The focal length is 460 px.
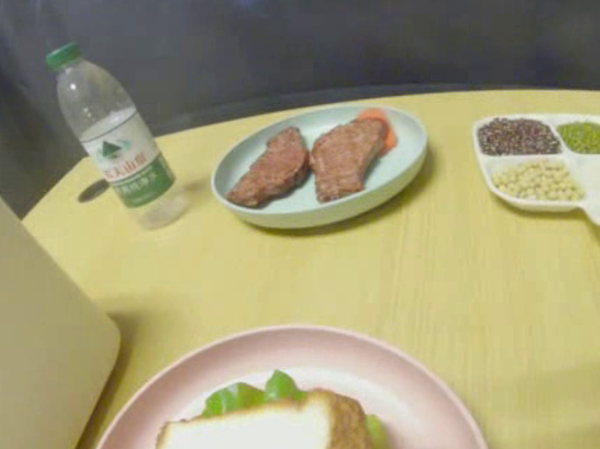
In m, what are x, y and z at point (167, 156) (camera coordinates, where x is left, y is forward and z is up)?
(0.180, 0.607, 0.113)

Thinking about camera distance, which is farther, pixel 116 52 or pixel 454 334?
pixel 116 52

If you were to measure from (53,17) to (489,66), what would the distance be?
68.3 cm

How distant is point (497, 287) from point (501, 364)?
0.067m

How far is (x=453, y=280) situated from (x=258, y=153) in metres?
0.273

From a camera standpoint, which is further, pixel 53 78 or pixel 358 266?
pixel 53 78

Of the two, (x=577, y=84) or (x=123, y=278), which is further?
(x=577, y=84)

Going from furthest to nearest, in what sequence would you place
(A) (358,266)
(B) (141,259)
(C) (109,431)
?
(B) (141,259) > (A) (358,266) > (C) (109,431)

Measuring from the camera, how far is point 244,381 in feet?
0.803

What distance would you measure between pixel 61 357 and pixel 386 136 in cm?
35.9

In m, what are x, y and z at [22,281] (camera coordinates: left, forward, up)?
(0.161, 0.229, -0.030)

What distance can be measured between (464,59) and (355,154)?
0.307 meters

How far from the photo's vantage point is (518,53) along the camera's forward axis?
530mm

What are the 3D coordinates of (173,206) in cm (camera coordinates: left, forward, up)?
(12.6, 44.6, 2.4)

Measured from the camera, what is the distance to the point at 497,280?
0.278m

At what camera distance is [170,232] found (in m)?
0.432

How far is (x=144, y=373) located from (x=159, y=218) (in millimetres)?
201

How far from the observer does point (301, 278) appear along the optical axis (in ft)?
1.078

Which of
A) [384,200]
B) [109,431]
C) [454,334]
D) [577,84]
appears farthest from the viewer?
[577,84]

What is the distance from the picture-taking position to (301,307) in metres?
0.305

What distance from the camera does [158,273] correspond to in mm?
382

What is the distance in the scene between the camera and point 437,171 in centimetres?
39.5

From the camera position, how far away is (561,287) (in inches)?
10.18
